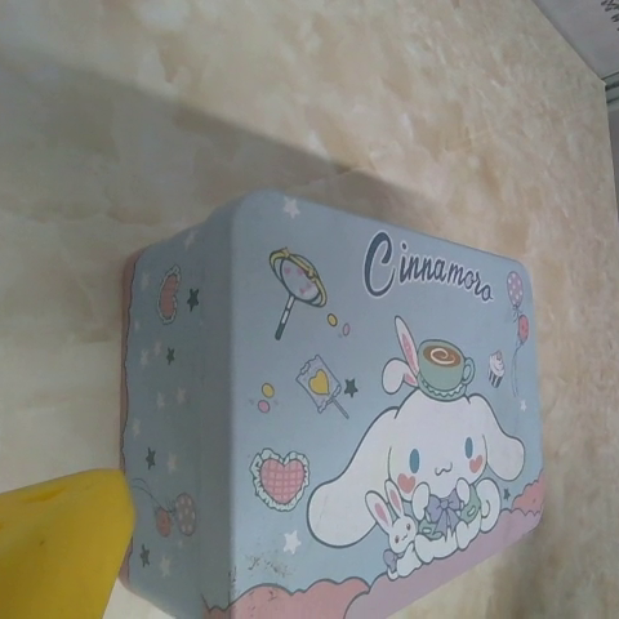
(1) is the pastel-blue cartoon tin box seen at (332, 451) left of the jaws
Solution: yes
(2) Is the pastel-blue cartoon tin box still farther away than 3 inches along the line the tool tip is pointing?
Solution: no
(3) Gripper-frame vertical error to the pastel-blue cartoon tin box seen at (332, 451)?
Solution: down by 1.2 inches
